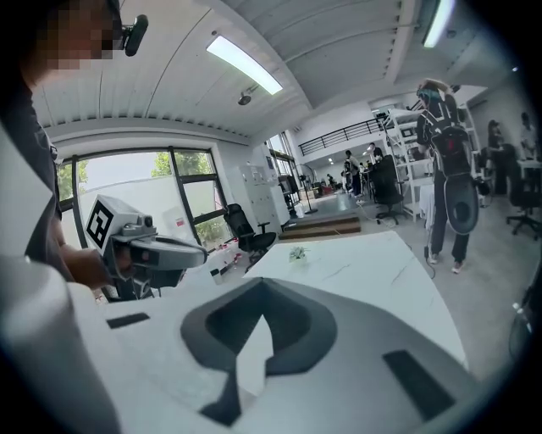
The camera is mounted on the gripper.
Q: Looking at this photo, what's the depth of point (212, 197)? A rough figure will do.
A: 2.7 m
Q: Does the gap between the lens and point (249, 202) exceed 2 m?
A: yes
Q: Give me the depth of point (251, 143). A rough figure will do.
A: 3.3 m
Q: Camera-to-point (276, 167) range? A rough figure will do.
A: 4.6 m
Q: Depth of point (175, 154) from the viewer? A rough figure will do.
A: 2.1 m
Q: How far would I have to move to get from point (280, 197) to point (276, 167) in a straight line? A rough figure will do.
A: 1.8 m
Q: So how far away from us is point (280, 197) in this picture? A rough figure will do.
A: 3.4 m
